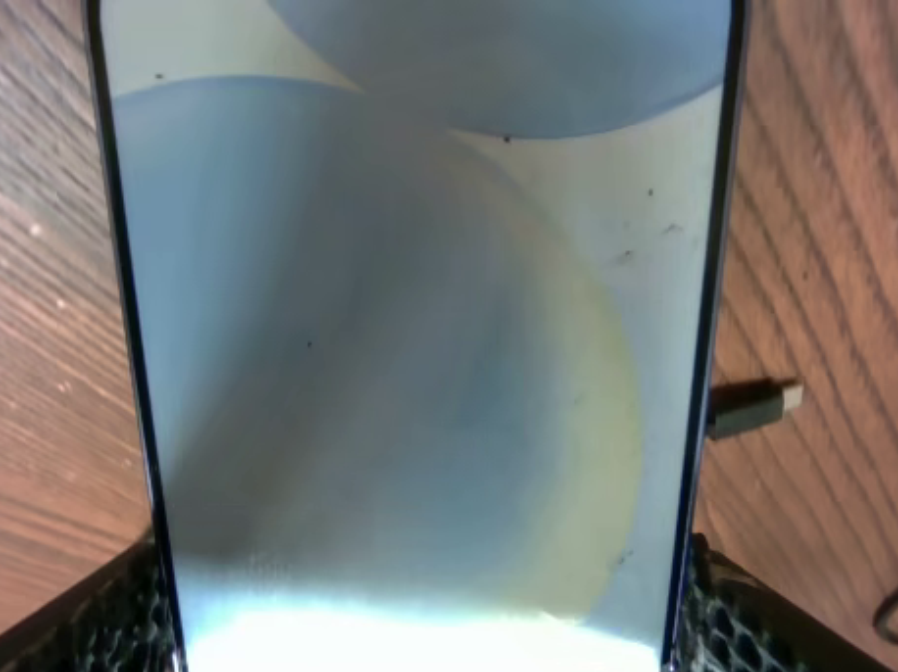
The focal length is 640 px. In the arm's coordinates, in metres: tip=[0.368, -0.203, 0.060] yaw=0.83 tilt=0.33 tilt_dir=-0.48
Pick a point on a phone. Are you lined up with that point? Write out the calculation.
Phone: at (418, 177)
Where the gripper would land: (429, 579)
Gap right in the picture ≈ 0.000 m
Gap up in the picture ≈ 0.054 m
Picture right, in the arm's axes = (cos(yaw), sin(yaw)) = (cos(0.83), sin(0.83)) = (0.675, 0.738)
Picture up, in the arm's axes = (-sin(yaw), cos(yaw)) = (-0.738, 0.675)
Move = gap right * picture right + gap up * picture up = 0.000 * (0.675, 0.738) + 0.054 * (-0.738, 0.675) = (-0.040, 0.036) m
Target = tip + move = (0.368, -0.203) + (-0.040, 0.036) = (0.328, -0.167) m
Distance to move = sqrt((-0.040)^2 + 0.036^2) = 0.054 m
Lined up (within 0.02 m)? 0.054 >= 0.02, so no
